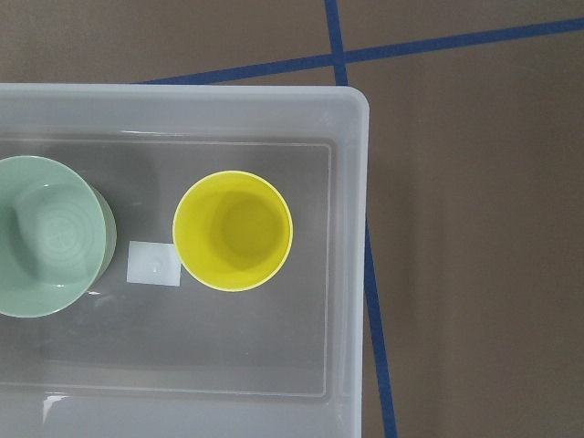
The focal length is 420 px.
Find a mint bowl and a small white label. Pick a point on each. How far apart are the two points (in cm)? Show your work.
Mint bowl: pixel (46, 235), depth ≈ 35.7 cm
Small white label: pixel (153, 265), depth ≈ 35.5 cm
Offset across the image ≈ 9.4 cm
Depth offset = 35.7 - 35.5 = 0.2 cm
Total distance = sqrt(offset across the image^2 + depth offset^2) = sqrt(9.4^2 + 0.2^2) = 9.4 cm
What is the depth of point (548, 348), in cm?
34.2
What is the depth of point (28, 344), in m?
0.359
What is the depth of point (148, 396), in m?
0.354
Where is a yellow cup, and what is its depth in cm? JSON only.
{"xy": [234, 230], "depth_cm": 34.7}
